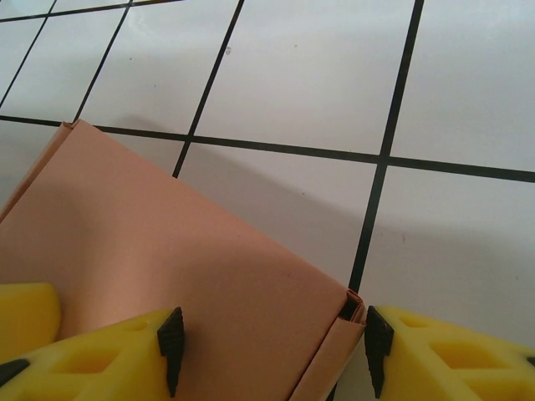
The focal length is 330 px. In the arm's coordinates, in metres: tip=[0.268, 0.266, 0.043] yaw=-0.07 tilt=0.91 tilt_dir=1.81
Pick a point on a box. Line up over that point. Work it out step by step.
Box: pixel (127, 242)
Spot straight below the gripper: (274, 325)
Offset right in the picture ≈ -0.051 m
Offset up in the picture ≈ 0.028 m
Picture right, in the arm's axes = (cos(yaw), sin(yaw)) = (cos(-0.07), sin(-0.07)) = (0.998, -0.070)
Picture up, in the arm's axes = (-sin(yaw), cos(yaw)) = (0.070, 0.998)
Move = offset right * picture right + offset up * picture up = -0.051 * (0.998, -0.070) + 0.028 * (0.070, 0.998) = (-0.049, 0.032) m
New position = tip + move = (0.268, 0.266) + (-0.049, 0.032) = (0.219, 0.298) m
Distance to move = sqrt((-0.049)^2 + 0.032^2) = 0.059 m
Lined up before the move (within 0.02 m)? 0.059 >= 0.02, so no
